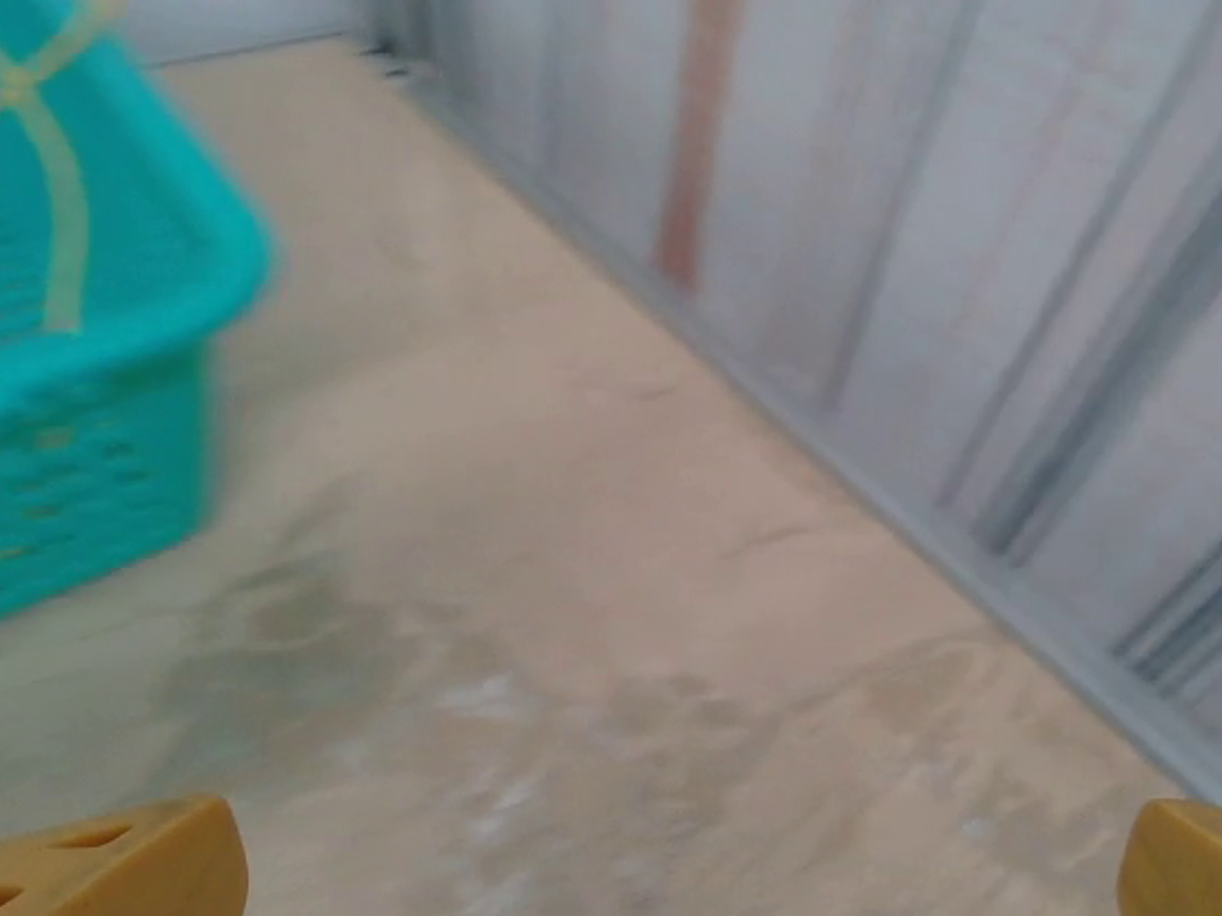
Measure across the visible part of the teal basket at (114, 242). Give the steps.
Physical span ~ 15.2 cm
Edges: (118, 45), (118, 566)
Span in the image = 566 - 45 = 521 px
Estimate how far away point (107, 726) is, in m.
0.24
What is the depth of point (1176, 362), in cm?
28.4
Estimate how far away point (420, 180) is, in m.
0.43
